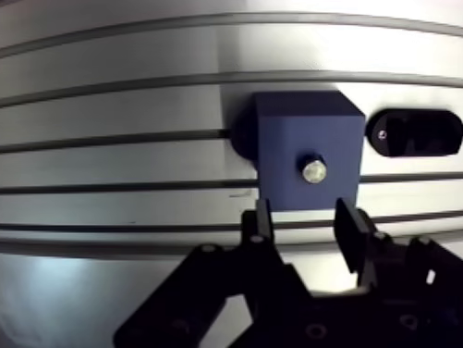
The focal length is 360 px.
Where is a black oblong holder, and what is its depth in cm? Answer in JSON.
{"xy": [408, 131], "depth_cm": 27.8}
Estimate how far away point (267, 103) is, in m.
0.260
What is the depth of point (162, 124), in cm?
30.7
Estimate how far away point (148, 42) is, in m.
0.273
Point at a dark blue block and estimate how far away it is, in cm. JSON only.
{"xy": [310, 121], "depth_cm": 23.3}
